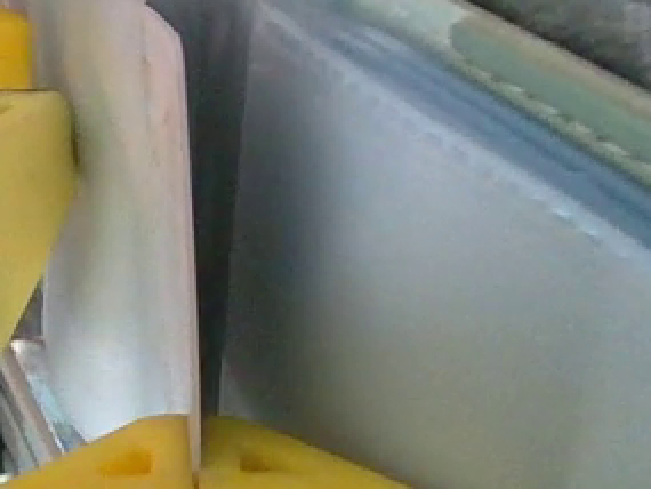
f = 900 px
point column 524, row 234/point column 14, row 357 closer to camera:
point column 524, row 234
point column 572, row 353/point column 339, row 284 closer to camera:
point column 572, row 353
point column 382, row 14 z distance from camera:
81 mm
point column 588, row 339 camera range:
67 mm
